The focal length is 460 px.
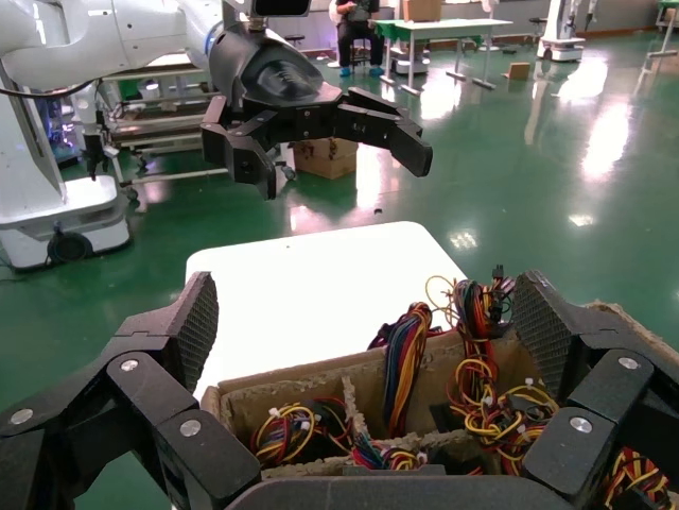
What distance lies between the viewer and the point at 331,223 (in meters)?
2.653

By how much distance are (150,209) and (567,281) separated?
2392mm

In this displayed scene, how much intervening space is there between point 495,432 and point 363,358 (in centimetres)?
12.6

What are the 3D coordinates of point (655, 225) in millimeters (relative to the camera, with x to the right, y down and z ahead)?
(1723, -160, 2533)

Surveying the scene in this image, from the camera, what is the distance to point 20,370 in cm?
174.0

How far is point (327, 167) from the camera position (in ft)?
10.289

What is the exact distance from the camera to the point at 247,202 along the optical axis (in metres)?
2.919

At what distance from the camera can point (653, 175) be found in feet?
10.170

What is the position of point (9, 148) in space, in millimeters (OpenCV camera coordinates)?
(-1454, -470, 2003)

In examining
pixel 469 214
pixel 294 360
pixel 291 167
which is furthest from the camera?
pixel 291 167

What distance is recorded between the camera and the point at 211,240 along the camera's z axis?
99.71 inches

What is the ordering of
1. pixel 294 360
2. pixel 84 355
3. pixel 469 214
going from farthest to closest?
pixel 469 214 → pixel 84 355 → pixel 294 360

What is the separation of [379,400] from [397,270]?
1.942 ft

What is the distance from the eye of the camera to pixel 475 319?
400 millimetres

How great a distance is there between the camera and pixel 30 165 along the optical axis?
2.066 m

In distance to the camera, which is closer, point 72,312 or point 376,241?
point 376,241

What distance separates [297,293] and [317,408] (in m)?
0.553

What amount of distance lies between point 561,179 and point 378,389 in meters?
3.112

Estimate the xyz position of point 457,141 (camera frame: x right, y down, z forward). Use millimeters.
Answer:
(954, -913, 3759)

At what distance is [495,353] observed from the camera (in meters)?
0.437

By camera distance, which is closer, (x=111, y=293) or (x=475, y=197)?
(x=111, y=293)

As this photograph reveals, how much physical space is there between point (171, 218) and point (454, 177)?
1.855 m

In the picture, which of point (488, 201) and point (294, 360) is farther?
point (488, 201)
